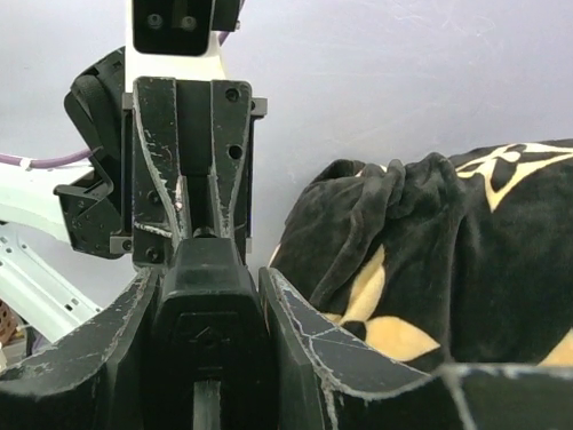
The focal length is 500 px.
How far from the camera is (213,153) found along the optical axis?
0.238 m

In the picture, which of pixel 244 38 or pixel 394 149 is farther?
pixel 394 149

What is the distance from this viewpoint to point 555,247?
47.1cm

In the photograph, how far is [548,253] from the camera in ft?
1.546

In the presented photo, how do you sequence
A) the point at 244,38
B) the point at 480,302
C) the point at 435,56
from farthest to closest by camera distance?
the point at 435,56
the point at 244,38
the point at 480,302

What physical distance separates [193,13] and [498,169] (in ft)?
1.298

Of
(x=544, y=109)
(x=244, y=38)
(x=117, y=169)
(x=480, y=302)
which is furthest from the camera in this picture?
(x=544, y=109)

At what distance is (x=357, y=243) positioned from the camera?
1.669 feet

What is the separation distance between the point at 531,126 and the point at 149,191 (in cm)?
74.3

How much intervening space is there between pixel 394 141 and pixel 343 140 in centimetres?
7.9

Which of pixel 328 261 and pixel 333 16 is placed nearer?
pixel 328 261

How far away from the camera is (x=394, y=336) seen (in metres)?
0.501

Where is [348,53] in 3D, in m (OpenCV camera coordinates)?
(0.086, -0.234, 0.736)

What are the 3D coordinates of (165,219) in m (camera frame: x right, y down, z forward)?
(-0.061, 0.002, 0.240)

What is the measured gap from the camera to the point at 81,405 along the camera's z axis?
0.058 meters

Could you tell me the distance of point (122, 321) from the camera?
9.6cm

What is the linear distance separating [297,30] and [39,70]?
0.375 meters

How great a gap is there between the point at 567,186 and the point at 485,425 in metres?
0.528

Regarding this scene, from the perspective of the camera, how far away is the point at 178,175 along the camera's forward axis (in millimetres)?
222

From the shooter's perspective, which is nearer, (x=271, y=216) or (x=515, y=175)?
(x=515, y=175)

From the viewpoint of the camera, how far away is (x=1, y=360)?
67.4cm

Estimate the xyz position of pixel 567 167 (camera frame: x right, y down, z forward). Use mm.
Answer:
(270, -46, 522)

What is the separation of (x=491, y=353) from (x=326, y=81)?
1.433ft
